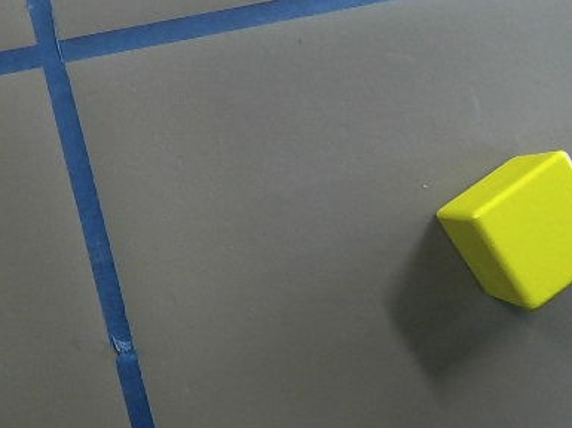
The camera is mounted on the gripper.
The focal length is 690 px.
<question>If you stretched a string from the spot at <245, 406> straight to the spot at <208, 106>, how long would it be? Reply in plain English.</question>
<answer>As the crow flies, the spot at <245, 406> to the spot at <208, 106> is 13.8 centimeters.</answer>
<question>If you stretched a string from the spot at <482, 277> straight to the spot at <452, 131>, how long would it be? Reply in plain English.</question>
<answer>As the crow flies, the spot at <482, 277> to the spot at <452, 131> is 7.0 centimeters.</answer>
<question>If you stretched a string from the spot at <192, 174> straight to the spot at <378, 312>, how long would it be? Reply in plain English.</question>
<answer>As the crow flies, the spot at <192, 174> to the spot at <378, 312> is 10.7 centimeters.</answer>
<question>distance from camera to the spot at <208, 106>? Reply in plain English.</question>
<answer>The distance between the lens and the spot at <208, 106> is 31.2 centimeters.</answer>
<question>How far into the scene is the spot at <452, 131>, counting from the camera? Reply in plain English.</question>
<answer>The spot at <452, 131> sits 32.5 centimeters from the camera.</answer>
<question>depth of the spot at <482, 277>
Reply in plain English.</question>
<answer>The image puts the spot at <482, 277> at a depth of 31.5 centimeters.</answer>
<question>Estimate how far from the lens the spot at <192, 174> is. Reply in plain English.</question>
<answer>The depth of the spot at <192, 174> is 31.2 centimeters.</answer>
